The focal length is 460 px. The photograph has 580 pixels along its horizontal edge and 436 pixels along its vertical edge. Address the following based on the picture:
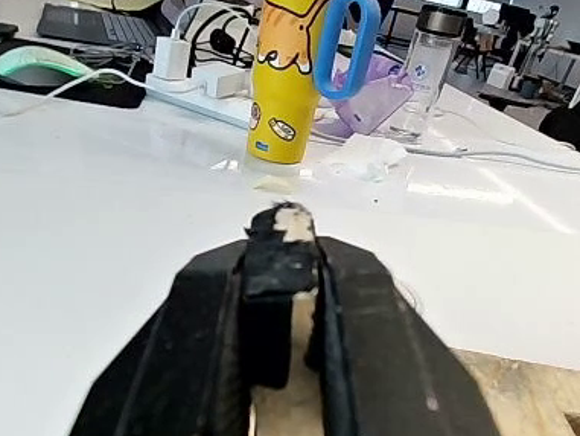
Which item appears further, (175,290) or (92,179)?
(92,179)

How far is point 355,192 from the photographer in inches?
17.22

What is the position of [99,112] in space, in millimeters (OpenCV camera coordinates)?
(-206, -115, 495)

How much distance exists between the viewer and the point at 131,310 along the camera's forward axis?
0.24 m

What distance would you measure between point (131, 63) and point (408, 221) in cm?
47.3

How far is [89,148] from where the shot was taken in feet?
1.34

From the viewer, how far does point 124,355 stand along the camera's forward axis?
0.205 ft

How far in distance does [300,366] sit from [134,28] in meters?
0.93

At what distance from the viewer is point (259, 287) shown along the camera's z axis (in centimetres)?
7.4

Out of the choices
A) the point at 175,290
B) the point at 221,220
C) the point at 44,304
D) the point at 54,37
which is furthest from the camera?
the point at 54,37

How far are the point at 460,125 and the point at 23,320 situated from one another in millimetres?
672

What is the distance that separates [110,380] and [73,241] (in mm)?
252

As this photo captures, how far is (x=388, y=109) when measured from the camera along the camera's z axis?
64.2 cm

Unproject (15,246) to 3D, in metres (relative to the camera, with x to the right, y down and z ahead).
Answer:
(-0.164, 0.017, 0.272)

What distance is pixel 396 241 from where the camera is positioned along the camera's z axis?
36.5cm

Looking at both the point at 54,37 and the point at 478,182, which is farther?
the point at 54,37

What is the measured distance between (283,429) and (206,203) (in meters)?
0.29

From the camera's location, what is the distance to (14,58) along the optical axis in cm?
53.9

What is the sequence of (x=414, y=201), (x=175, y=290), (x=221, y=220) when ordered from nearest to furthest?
(x=175, y=290) → (x=221, y=220) → (x=414, y=201)

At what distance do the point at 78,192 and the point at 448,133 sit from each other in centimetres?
52.6

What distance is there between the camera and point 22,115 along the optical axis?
0.45m

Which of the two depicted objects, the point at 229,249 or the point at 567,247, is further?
the point at 567,247

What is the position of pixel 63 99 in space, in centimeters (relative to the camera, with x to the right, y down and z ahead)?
(-25.2, -13.1, 50.7)
